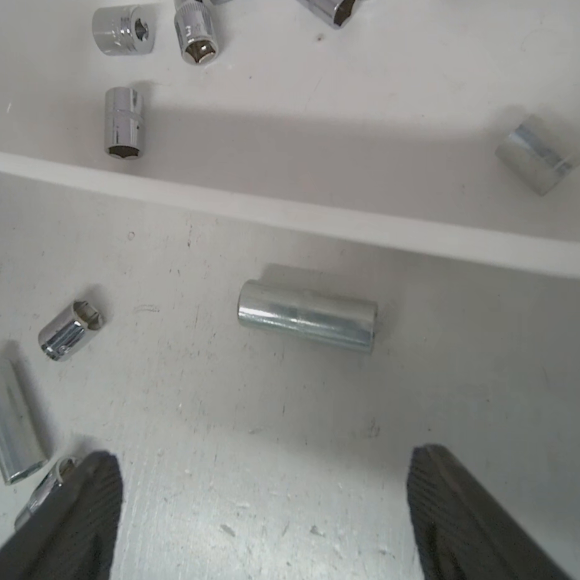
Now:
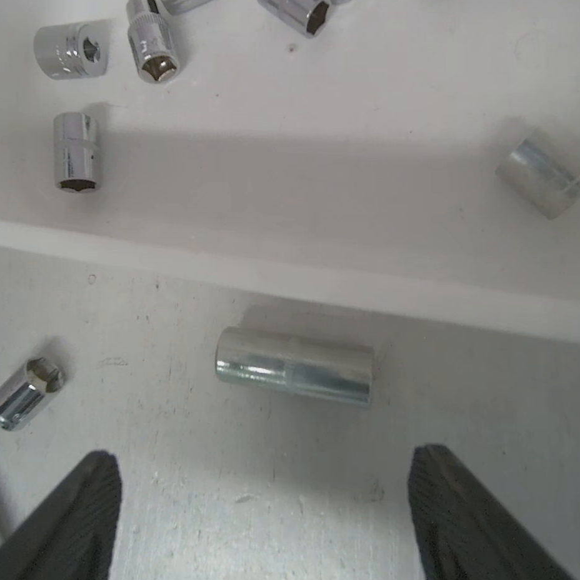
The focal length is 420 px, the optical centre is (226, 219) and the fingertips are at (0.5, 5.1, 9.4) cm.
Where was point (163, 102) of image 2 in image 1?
[202, 82]
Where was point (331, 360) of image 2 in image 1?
[339, 310]
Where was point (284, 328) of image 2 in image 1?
[298, 284]
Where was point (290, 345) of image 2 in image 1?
[304, 296]
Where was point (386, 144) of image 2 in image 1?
[399, 126]
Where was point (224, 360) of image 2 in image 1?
[245, 307]
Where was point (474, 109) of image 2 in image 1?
[479, 97]
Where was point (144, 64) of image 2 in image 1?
[187, 46]
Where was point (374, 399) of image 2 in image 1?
[376, 348]
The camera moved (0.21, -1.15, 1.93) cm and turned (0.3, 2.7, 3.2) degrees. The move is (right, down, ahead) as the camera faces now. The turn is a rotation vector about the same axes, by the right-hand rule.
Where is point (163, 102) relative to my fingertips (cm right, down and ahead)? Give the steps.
In image 1: (202, 82)
Lens distortion: small, but non-square pixels can throw off triangulation
Depth ≈ 16.5 cm
Right of the camera ≈ -2.5 cm
Down from the camera ≈ -4.3 cm
From the fingertips = (right, down, depth) - fingertips = (-2.5, -4.3, 16.5) - (0.5, 5.1, 9.4) = (-3.0, -9.4, 7.1) cm
Between the fingers? no
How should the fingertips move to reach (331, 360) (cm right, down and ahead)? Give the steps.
In image 1: (339, 310)
Lens distortion: small
Corrected for the turn = (339, 310) rotated by (-0.3, -2.7, -3.2) degrees = (323, 305)
Shift in y = 305 - 360 = -55 px
Pixels from centre = 305 - 219 = 86 px
Depth = (focal length * move down - pixels from centre * move ahead) / shift = (420 * (-1.15) - 86 * 1.93) / (-55) = (-483 - 165.98) / (-55) = -648.98 / (-55) = 11.8 cm
Right of the camera ≈ 2.9 cm
Down from the camera ≈ 3.7 cm
From the fingertips = (right, down, depth) - fingertips = (2.9, 3.7, 11.8) - (0.5, 5.1, 9.4) = (2.4, -1.4, 2.4) cm
Between the fingers? no
